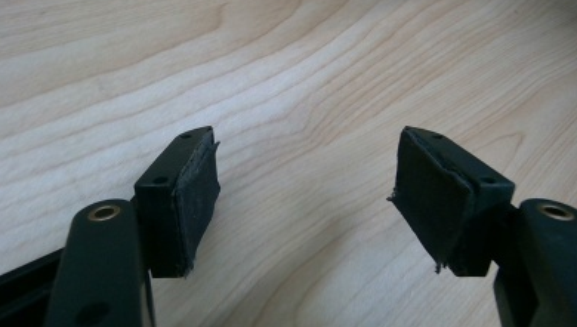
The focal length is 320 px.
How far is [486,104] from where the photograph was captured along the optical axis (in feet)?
0.562

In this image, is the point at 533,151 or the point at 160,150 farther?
the point at 533,151

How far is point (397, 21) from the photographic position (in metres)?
0.184

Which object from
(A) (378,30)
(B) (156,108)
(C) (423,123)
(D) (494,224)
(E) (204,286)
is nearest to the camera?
(D) (494,224)

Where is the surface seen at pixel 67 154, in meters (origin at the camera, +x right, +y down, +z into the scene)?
(-0.072, -0.003, 0.103)

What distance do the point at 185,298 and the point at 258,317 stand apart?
22mm

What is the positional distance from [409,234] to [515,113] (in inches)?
4.25

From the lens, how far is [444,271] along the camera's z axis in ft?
0.395

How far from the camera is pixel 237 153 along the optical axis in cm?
11.9

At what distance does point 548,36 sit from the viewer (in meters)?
0.224

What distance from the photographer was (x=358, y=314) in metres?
0.105

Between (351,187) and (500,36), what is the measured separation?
167mm

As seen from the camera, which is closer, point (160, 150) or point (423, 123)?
point (160, 150)

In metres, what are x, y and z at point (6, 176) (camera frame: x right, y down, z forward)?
(-0.085, 0.004, 0.095)

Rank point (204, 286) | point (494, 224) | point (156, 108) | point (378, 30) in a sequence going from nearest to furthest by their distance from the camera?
point (494, 224)
point (204, 286)
point (156, 108)
point (378, 30)

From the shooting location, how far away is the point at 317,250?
11.1 cm

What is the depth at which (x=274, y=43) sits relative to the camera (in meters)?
0.149

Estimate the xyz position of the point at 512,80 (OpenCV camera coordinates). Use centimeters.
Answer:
(13.2, -4.9, 18.8)

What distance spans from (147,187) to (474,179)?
0.234ft

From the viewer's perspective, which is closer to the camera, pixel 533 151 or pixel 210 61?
pixel 210 61

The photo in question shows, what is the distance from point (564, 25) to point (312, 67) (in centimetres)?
22.0

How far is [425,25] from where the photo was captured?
0.189m

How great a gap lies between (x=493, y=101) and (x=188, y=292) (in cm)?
17.7
